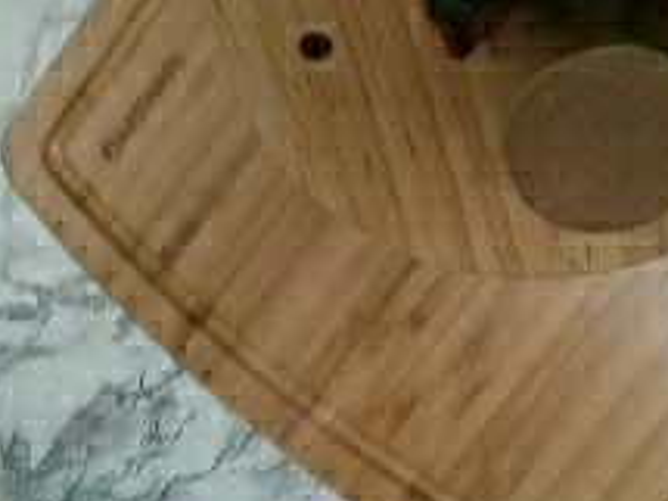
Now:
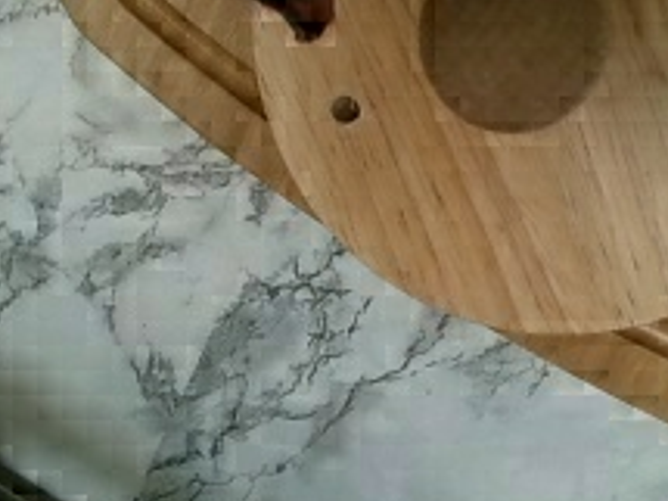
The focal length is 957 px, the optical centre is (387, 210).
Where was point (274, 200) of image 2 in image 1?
[134, 329]
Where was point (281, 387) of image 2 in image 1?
[113, 475]
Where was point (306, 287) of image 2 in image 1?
[146, 397]
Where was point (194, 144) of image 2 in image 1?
[80, 275]
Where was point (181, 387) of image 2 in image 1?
[34, 464]
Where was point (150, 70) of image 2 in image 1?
[56, 218]
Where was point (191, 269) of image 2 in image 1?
[60, 370]
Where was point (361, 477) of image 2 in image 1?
out of view
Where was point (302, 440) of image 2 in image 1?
out of view
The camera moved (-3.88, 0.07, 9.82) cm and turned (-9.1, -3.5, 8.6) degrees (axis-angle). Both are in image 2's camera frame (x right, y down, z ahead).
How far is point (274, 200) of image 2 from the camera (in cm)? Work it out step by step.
In image 1: (134, 329)
Lens distortion: small
Corrected for the turn = (134, 329) rotated by (9.1, 3.5, -8.6) degrees = (206, 208)
Shift in x = 206 - 274 = -68 px
Pixels from centre = 206 - 387 = -181 px
Depth = (focal length * move right - pixels from centre * move ahead) / shift = (957 * (-3.88) - (-181) * 9.82) / (-68) = (-3713.16 - (-1777.42)) / (-68) = -1935.74 / (-68) = 28.5 cm
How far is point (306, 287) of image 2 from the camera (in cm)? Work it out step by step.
In image 1: (146, 397)
Lens distortion: small
Corrected for the turn = (146, 397) rotated by (9.1, 3.5, -8.6) degrees = (230, 270)
Shift in x = 230 - 306 = -76 px
Pixels from centre = 230 - 387 = -157 px
Depth = (focal length * move right - pixels from centre * move ahead) / shift = (957 * (-3.88) - (-157) * 9.82) / (-76) = (-3713.16 - (-1541.74)) / (-76) = -2171.42 / (-76) = 28.6 cm
